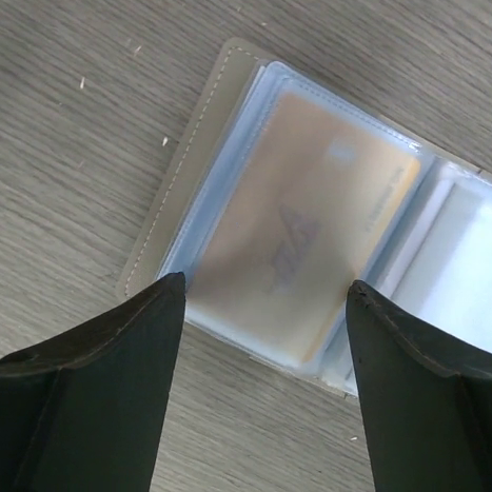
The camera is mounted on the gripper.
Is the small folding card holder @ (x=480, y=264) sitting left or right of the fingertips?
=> Right.
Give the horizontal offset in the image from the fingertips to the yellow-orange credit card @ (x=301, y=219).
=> 0.5 inches right.
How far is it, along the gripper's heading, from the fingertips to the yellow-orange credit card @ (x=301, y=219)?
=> 0.8 inches.
